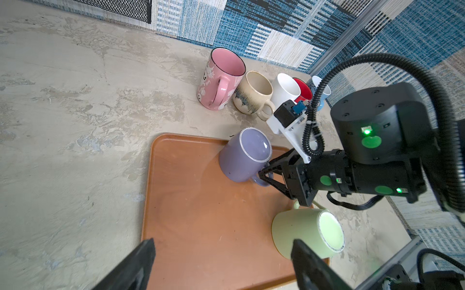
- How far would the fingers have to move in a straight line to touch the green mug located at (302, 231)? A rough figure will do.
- 10 inches
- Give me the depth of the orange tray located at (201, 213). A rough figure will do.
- 12 inches
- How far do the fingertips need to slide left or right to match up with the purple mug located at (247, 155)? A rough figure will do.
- 2 inches right
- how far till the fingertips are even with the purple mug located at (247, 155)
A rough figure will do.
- 7 inches
